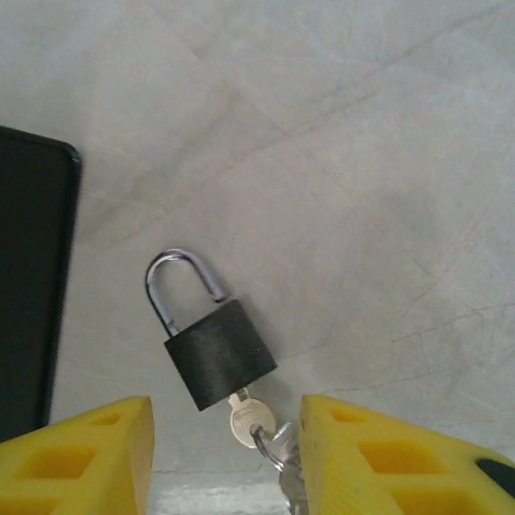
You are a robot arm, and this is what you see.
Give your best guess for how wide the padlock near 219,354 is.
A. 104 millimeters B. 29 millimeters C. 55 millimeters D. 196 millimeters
B.

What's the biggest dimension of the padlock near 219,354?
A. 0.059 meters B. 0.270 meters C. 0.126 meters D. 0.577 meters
A.

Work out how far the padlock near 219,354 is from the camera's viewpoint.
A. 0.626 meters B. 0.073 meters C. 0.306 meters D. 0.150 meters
D.

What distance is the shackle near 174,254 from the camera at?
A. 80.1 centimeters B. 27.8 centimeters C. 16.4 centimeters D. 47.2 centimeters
C.

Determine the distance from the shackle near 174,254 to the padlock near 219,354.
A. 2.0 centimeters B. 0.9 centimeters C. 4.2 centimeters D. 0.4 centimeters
C.

